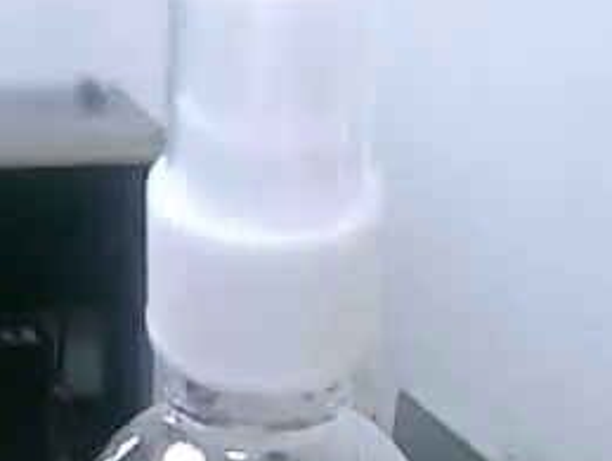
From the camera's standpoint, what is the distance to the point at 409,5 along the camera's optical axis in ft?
4.123

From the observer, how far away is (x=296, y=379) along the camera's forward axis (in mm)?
107

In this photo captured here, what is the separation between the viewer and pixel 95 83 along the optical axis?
2.096m

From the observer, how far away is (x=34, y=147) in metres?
1.537

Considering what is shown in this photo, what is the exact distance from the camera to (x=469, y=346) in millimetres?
1187

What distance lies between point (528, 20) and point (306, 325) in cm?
100.8

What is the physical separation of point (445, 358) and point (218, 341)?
3.749ft

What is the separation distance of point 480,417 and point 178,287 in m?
1.106

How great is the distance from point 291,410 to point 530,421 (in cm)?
102.8

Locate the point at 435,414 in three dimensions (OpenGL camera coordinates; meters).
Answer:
(0.150, -0.213, -1.250)

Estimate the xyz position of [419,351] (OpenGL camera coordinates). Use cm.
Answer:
(13.4, -14.3, -128.0)

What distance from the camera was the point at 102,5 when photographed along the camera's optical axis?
2.165m

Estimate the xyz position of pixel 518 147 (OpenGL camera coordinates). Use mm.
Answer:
(206, 79, -1088)

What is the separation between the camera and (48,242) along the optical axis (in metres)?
1.550

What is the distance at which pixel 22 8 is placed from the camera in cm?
212.2

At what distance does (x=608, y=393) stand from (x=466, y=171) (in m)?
0.295

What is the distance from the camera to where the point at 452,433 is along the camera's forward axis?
1.220m

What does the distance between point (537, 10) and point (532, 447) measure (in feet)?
1.393
